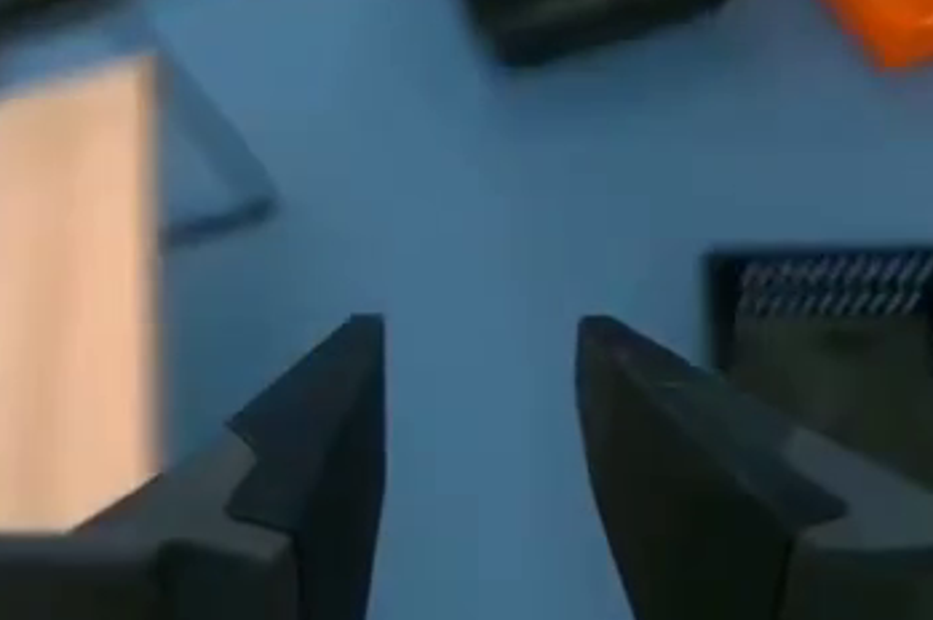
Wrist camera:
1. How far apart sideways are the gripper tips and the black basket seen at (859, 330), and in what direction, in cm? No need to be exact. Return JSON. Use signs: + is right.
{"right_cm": 20}
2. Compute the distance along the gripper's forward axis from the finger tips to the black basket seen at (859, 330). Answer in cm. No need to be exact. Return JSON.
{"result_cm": 25}
